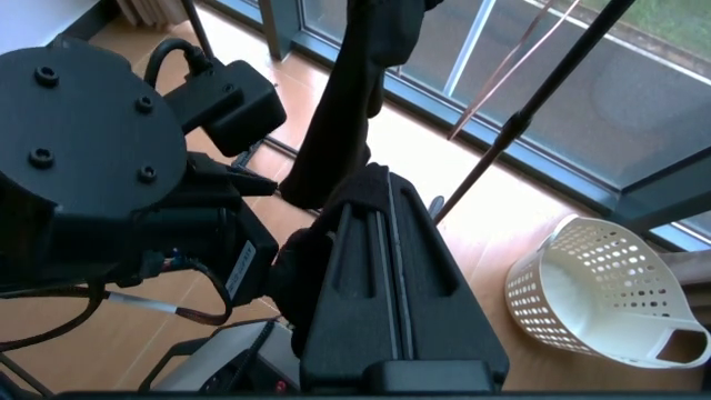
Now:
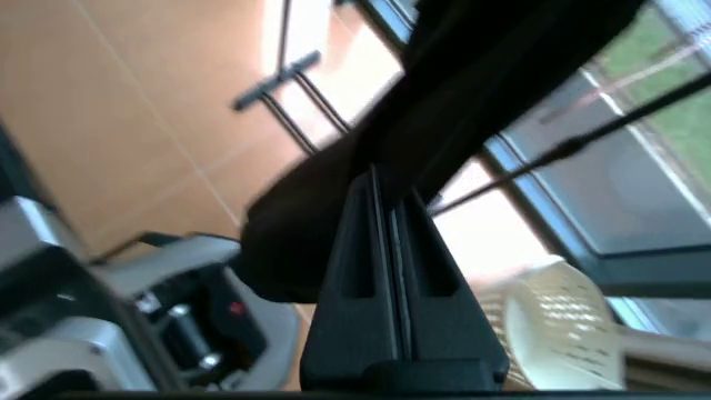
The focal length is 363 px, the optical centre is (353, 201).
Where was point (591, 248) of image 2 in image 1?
[609, 186]
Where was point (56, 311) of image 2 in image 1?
out of view
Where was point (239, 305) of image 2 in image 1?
[283, 382]
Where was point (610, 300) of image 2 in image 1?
[652, 230]
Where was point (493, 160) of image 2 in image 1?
[477, 141]
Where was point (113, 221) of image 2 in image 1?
[147, 341]
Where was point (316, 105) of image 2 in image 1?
[291, 159]
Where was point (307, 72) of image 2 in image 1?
[272, 133]
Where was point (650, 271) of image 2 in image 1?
[676, 190]
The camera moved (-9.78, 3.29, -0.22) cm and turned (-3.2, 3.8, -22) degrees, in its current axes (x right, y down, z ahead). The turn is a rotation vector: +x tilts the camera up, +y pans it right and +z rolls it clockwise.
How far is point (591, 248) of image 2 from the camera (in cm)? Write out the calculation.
Same point in image 1: (609, 186)
Lens distortion: small
With the camera's turn undone = (609, 186) rotated by (3.2, -3.8, 22) degrees = (566, 256)
Parallax in x = 566 − 591 = -25 px
Pixels from centre = 566 − 353 = 213 px
Depth = (focal length × move right − pixels from centre × move ahead) / parallax = (363 × (-9.78) − 213 × (-0.22)) / (-25) = (-3550.14 − (-46.86)) / (-25) = -3503.28 / (-25) = 140.1 cm
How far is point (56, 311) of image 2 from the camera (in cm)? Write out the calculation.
Same point in image 1: out of view, so can't triangulate
Estimated depth ≈ 31.9 cm
